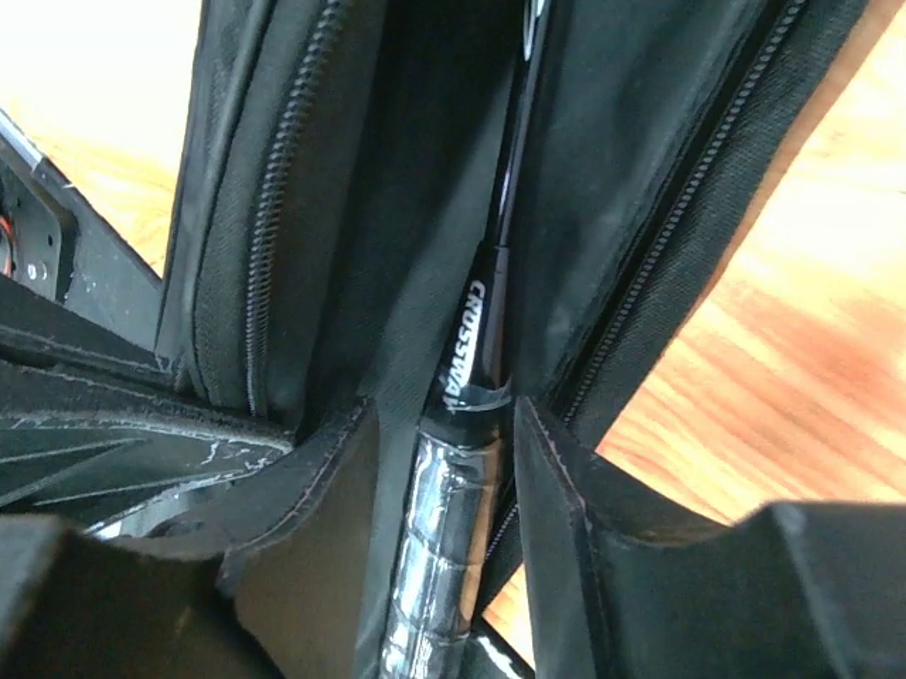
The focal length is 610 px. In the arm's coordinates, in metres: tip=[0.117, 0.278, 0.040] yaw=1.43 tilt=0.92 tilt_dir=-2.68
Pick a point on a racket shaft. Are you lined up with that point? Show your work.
Racket shaft: at (472, 344)
Where the gripper would land if lowered vertically: (437, 403)
Offset right in the image ≈ 0.008 m
Offset up in the image ≈ 0.015 m
Image right, in the arm's axes = (cos(yaw), sin(yaw)) = (cos(1.43), sin(1.43)) = (0.140, 0.990)
Image up, in the arm's axes = (-sin(yaw), cos(yaw)) = (-0.990, 0.140)
Move = offset right · image right + offset up · image up = 0.008 · (0.140, 0.990) + 0.015 · (-0.990, 0.140) = (-0.014, 0.010) m
Goal = tip + move = (0.117, 0.278) + (-0.014, 0.010) = (0.103, 0.288) m
Distance to move = √((-0.014)² + 0.010²) = 0.017 m
Lined up (within 0.02 m)? 0.017 < 0.02, so yes
